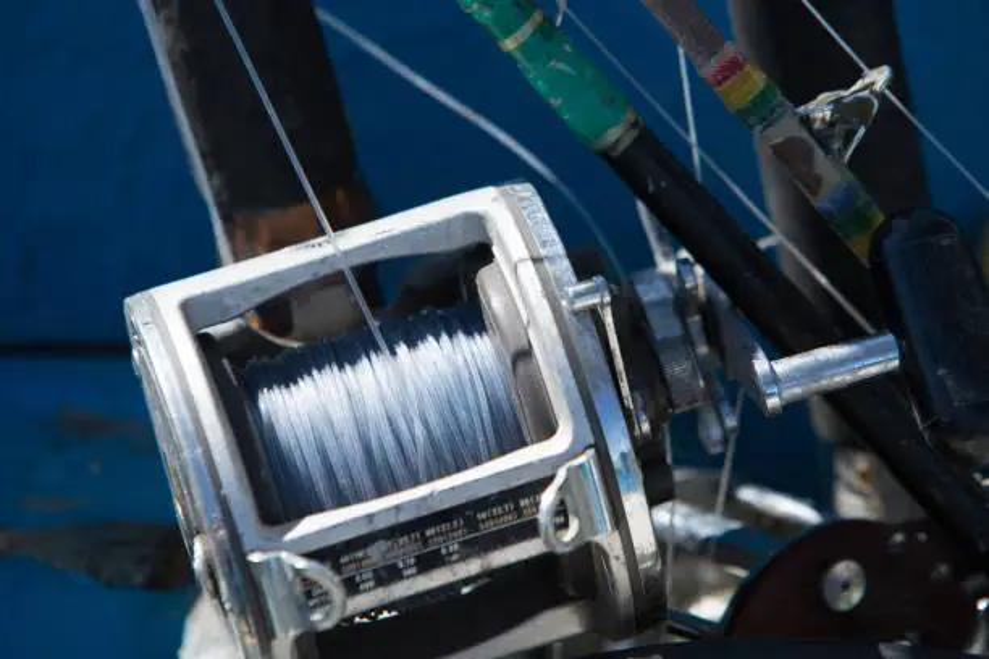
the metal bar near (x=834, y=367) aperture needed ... 9 millimetres.
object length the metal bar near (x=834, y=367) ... 27 millimetres.
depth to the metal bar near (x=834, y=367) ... 424 millimetres.
